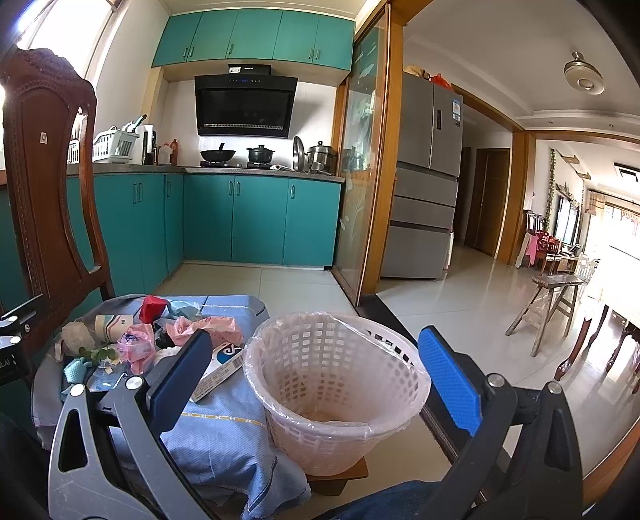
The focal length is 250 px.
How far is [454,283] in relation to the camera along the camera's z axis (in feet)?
7.251

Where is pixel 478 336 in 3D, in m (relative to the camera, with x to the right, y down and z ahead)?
(1.029, 0.489, 1.273)

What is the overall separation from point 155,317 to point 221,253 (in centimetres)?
156.5

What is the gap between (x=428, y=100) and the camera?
1639 millimetres

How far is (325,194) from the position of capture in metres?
1.933

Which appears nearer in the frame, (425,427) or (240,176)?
(425,427)

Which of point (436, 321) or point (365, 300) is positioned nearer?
point (436, 321)

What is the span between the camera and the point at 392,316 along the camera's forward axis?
1477 millimetres

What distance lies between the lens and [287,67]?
171.7 centimetres

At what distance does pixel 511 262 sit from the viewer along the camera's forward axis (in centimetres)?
330.6

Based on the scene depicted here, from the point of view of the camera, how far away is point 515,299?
1.872 m

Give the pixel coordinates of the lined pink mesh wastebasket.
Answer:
[336,395]

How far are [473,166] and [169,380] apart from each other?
5.649m

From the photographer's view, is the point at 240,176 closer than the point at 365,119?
No

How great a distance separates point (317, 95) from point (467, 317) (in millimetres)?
2468

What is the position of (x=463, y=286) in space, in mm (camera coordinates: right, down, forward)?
(1447, 262, 2120)

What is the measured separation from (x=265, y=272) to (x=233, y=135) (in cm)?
136.9

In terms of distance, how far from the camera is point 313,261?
2095mm
